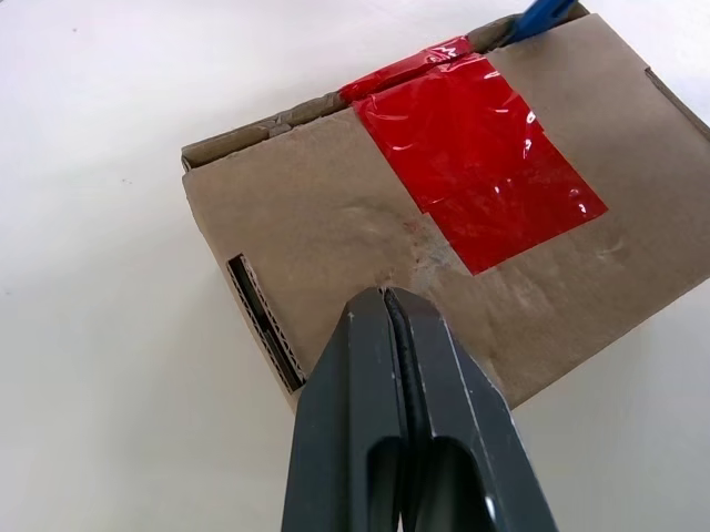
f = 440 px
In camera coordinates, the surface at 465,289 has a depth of 4.2 inches.
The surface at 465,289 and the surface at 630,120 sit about 3.1 inches from each other.
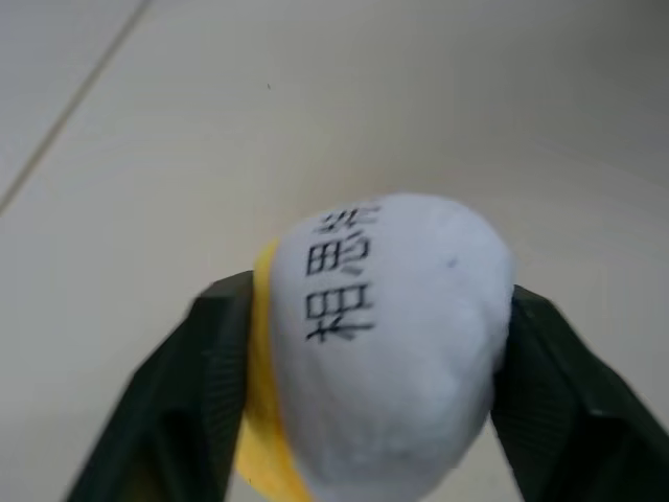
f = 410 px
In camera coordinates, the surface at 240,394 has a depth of 3.1 inches.
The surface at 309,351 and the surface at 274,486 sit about 1.4 inches from each other.
